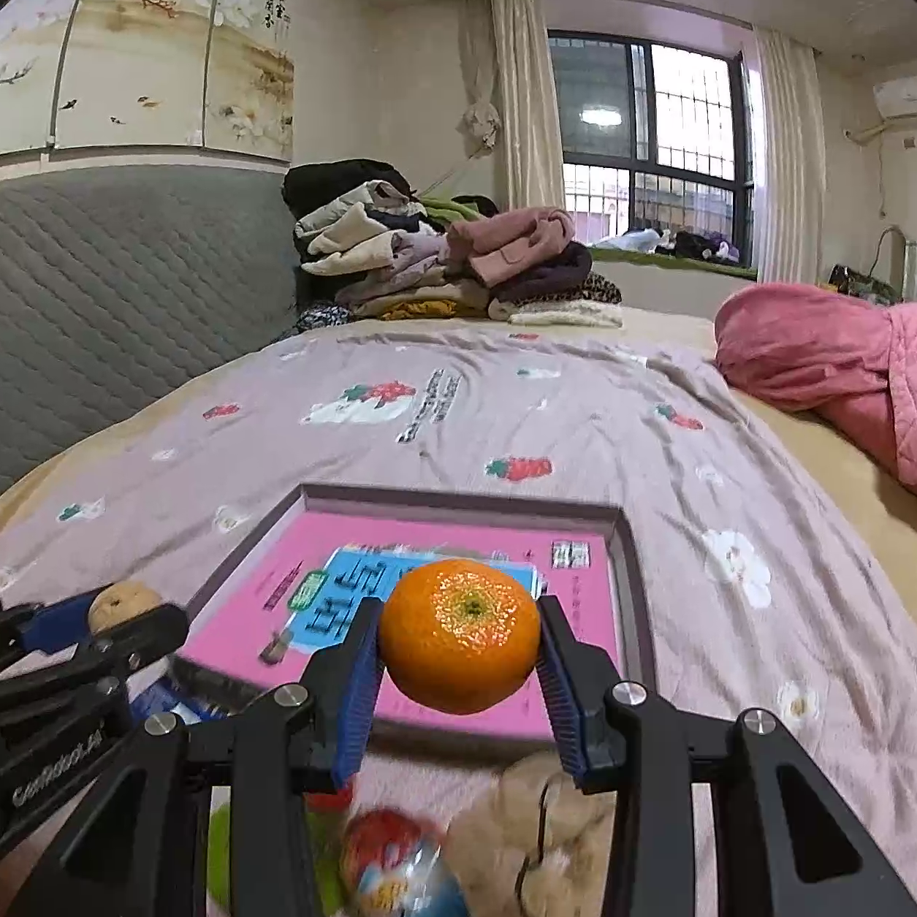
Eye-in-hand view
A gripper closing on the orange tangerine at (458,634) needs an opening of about 3.7 centimetres.
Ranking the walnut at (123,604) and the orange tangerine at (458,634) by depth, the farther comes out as the walnut.
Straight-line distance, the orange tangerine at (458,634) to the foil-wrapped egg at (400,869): 11.4 centimetres.
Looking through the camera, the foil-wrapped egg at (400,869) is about 12.2 centimetres away.
